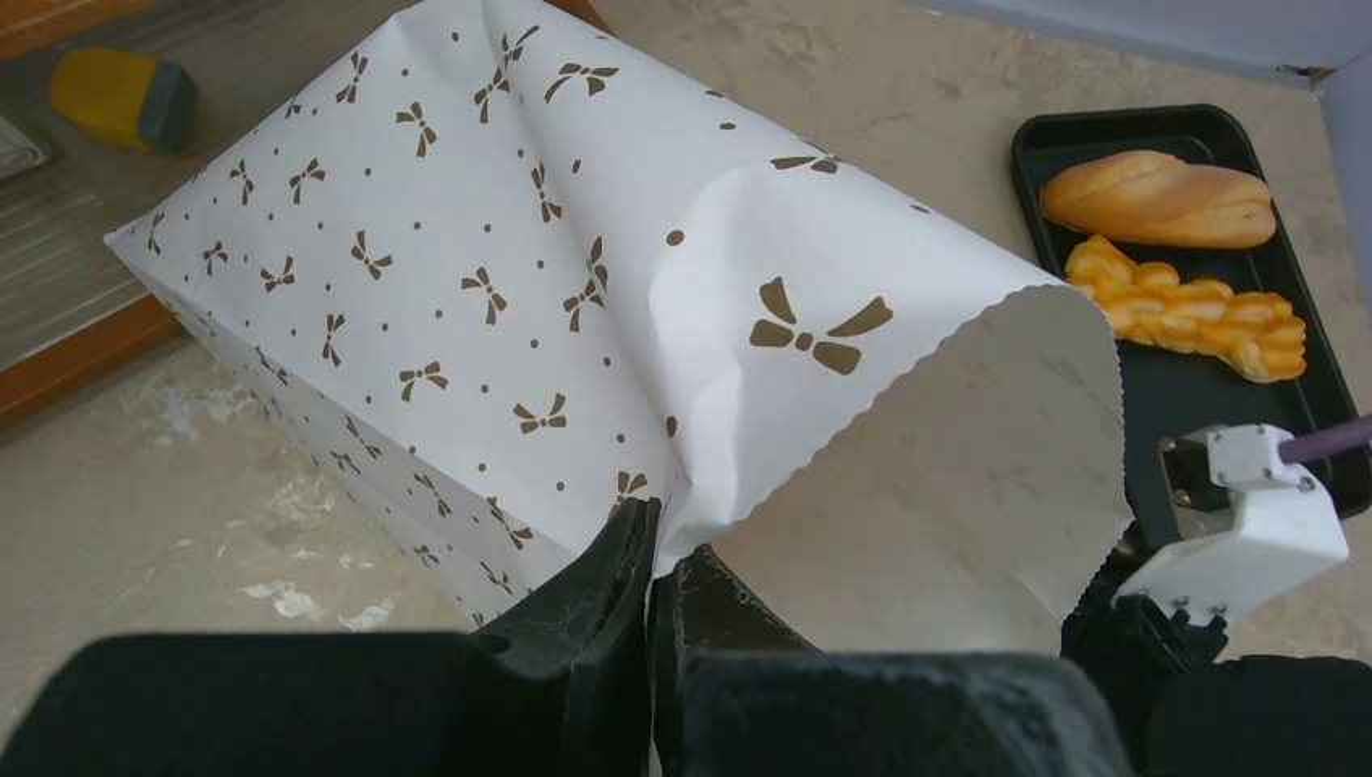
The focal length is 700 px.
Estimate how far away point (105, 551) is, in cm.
33.4
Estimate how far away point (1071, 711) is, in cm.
3.2
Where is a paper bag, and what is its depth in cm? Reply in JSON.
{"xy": [563, 298], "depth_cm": 20.8}
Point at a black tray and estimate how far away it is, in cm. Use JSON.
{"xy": [1188, 395], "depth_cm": 52.8}
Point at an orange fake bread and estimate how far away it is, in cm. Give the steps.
Location: (1136, 198)
Edges: (1154, 243), (1162, 154)
Size in pixels = √((1162 - 1154)² + (243 - 154)²) = 89 px
Actual size ≈ 6.5 cm
Distance = focal length × actual size / size in pixels = 700 × 6.5 / 89 = 51.1 cm
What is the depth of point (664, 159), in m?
0.168
